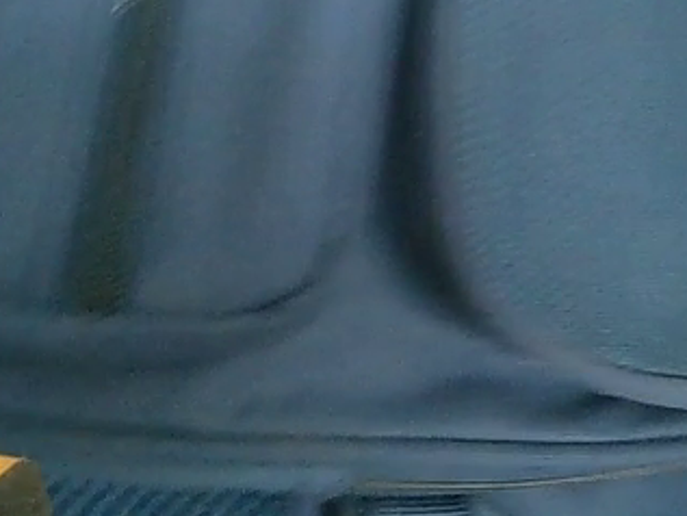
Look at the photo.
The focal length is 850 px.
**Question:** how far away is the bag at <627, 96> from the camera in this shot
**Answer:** 174 mm

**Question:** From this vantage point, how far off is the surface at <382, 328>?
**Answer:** 159 mm

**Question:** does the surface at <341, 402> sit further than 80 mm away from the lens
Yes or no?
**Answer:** yes

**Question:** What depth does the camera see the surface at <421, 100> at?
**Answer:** 154 mm

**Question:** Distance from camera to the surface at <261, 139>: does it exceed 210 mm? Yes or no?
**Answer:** no

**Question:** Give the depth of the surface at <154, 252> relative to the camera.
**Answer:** 150 mm

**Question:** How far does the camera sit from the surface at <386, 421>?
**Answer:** 164 mm

